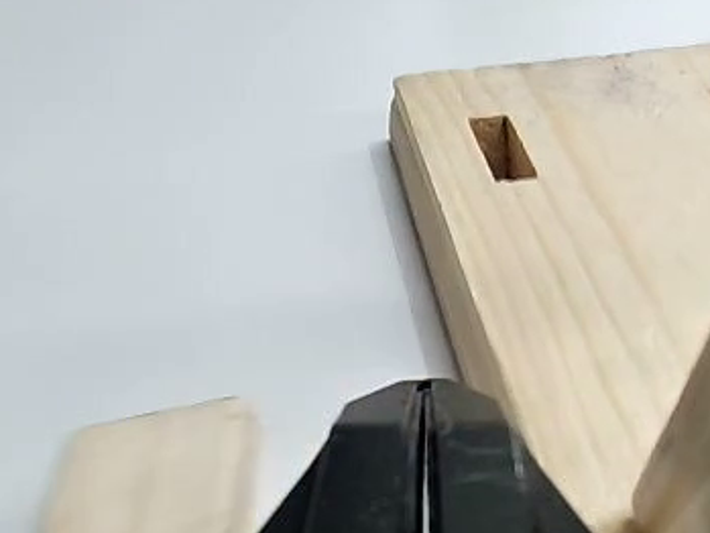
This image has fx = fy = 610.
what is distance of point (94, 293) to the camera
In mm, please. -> ~195 millimetres
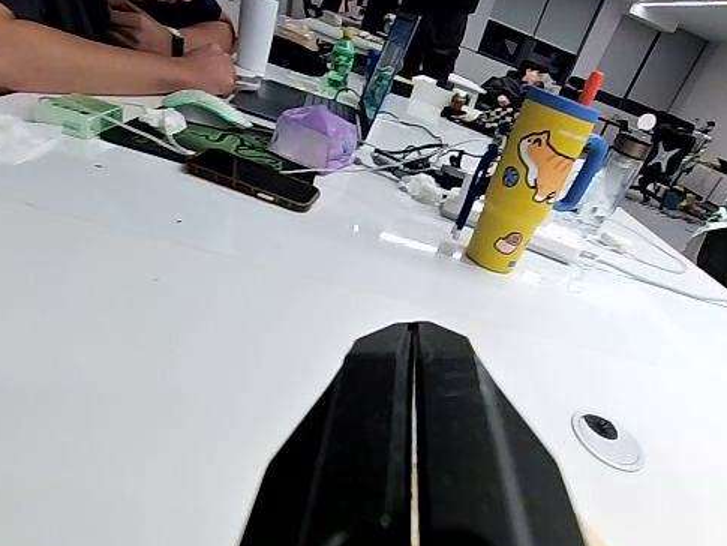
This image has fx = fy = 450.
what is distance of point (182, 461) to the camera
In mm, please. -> ~228 millimetres
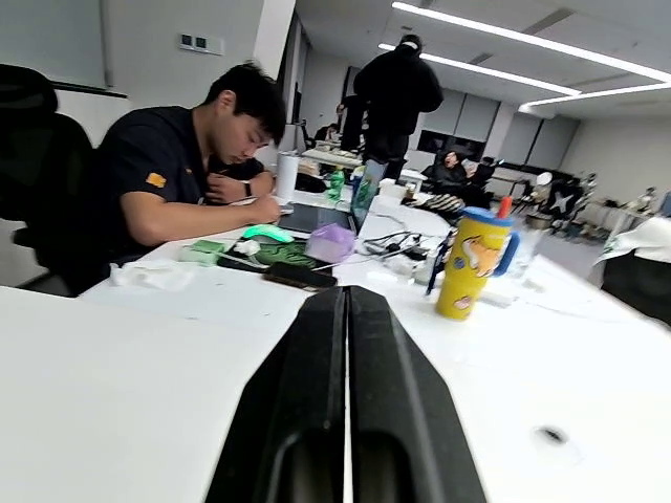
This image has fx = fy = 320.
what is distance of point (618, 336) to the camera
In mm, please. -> ~672 millimetres
